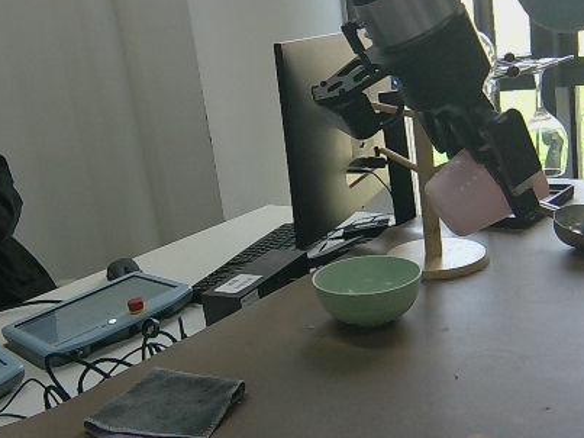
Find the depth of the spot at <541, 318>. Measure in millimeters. About 778 mm.
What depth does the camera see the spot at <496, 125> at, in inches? About 19.8 in.
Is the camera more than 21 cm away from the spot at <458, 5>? Yep.
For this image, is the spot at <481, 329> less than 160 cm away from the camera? Yep.
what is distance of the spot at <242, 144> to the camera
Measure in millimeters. About 2635 mm.
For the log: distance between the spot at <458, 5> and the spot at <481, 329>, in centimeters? About 41.6 cm.
